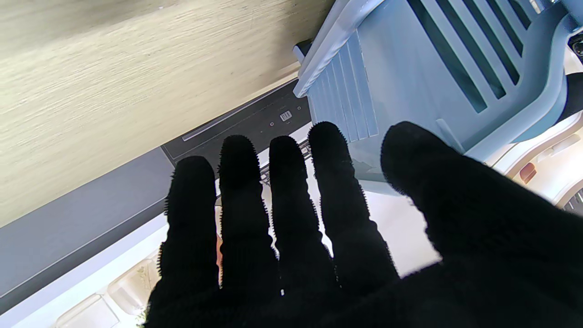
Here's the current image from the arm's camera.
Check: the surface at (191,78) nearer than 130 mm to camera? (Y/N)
N
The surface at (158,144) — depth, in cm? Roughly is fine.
44 cm
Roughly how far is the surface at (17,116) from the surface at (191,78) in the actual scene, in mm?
150 mm
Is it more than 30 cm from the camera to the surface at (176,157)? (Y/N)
Y
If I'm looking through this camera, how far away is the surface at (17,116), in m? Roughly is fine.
0.19 m
